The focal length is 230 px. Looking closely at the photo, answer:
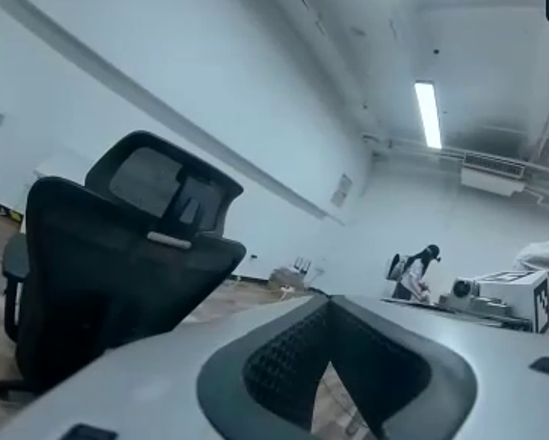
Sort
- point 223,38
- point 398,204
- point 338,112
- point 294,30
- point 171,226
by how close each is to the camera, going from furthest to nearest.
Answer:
point 398,204 > point 338,112 > point 294,30 > point 223,38 > point 171,226

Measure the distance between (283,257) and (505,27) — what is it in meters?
3.869

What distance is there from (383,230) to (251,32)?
350.2 centimetres

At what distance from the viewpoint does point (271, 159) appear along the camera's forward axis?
2645mm

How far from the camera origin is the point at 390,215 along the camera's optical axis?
364.4 cm

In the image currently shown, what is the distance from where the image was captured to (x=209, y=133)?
2111mm

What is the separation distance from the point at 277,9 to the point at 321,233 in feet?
10.877

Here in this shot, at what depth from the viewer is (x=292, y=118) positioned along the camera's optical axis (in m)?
2.596

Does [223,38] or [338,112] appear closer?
[223,38]

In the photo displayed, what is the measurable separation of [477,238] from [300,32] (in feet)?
12.463

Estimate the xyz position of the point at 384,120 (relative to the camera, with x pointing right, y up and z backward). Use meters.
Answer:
(1.697, 1.552, -3.056)

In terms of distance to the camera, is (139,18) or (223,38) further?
(223,38)

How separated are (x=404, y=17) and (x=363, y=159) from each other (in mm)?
2673

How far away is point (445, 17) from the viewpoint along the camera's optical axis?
46.85 inches

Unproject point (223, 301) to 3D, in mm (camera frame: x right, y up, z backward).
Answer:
(-550, -860, -2425)

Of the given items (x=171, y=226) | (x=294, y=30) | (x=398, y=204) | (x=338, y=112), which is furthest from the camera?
(x=398, y=204)

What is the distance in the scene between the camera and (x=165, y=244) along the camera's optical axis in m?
0.452

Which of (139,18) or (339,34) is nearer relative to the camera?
(139,18)

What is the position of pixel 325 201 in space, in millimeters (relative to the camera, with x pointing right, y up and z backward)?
(812, 282, -3566)

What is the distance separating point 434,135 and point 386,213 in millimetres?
1805

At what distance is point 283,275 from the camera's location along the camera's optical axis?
136.15 inches

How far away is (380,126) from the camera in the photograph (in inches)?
119.93

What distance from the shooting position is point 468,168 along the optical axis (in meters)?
2.406
